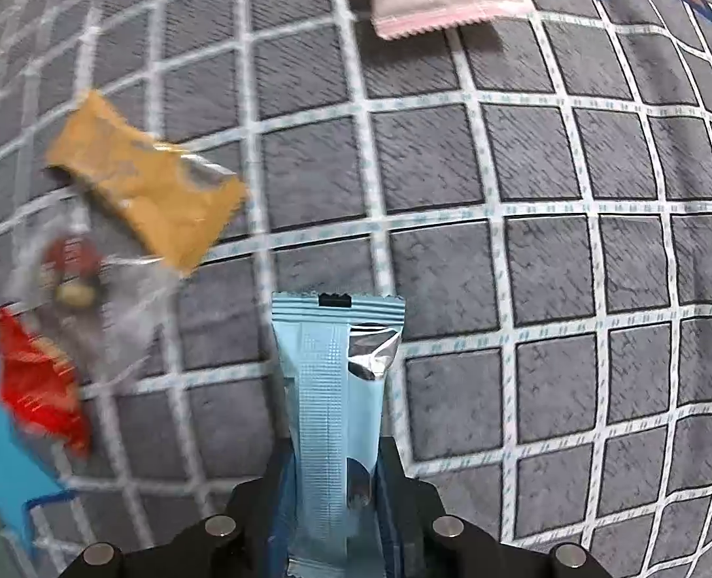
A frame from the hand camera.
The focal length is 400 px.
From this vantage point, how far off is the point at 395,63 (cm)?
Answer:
10.3 centimetres
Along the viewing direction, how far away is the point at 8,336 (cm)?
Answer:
10.9 centimetres
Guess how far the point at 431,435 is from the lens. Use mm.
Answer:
101 millimetres
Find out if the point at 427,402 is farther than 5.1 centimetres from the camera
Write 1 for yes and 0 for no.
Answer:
1
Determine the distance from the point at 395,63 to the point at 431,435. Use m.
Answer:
0.104 metres
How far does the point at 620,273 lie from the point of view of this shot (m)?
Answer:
0.099 metres
